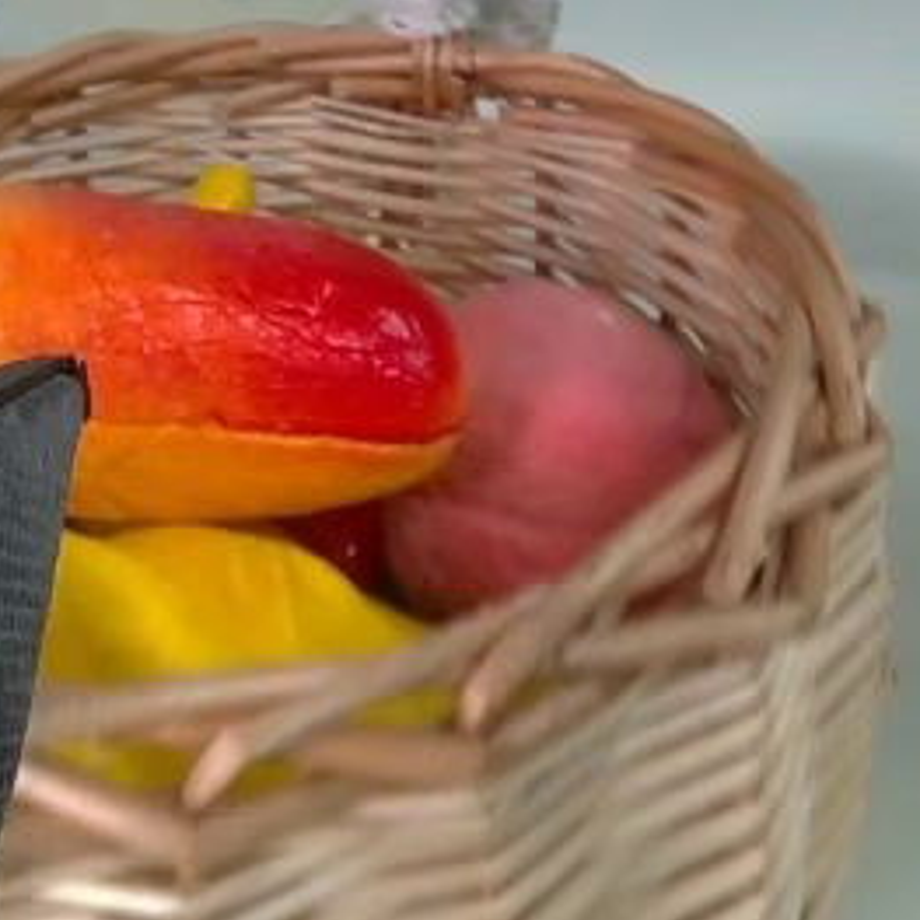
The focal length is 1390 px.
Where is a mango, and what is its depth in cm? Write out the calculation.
Pixel: (271, 365)
Opposite edges: (147, 522), (194, 207)
Size in pixels = √((194 - 147)² + (522 - 207)²) = 318 px
Real size ≈ 5.1 cm
Distance from the camera = focal length · real size / size in pixels = 1390 · 5.1 / 318 = 22.3 cm
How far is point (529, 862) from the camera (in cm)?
14.0
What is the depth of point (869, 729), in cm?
19.9
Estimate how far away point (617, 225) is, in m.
0.271
